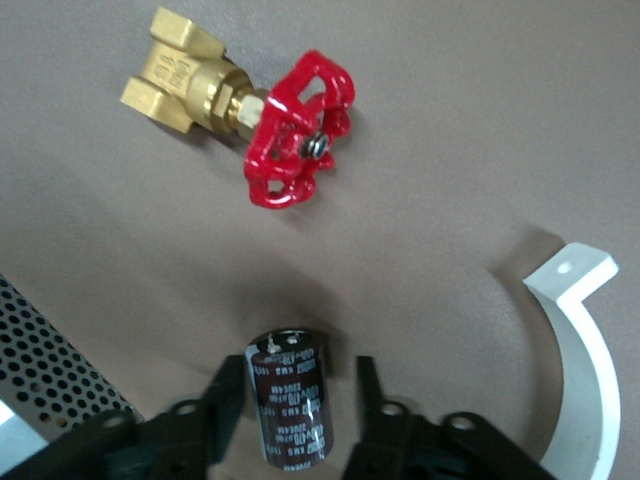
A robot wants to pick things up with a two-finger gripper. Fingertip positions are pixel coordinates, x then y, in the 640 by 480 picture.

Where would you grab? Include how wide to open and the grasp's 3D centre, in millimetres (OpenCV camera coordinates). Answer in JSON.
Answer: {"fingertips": [[241, 114], [361, 171]], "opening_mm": 46, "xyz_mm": [-7, -35, 135]}

